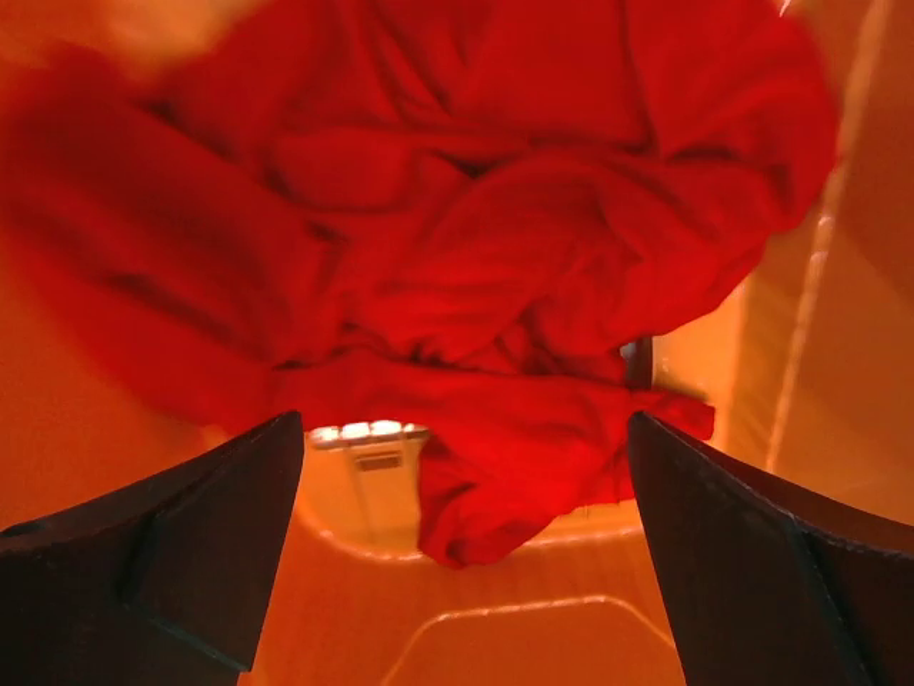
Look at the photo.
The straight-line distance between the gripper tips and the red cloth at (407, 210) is 89 millimetres.
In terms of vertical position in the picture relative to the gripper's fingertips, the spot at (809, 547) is further down.
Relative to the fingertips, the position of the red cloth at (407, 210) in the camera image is higher.
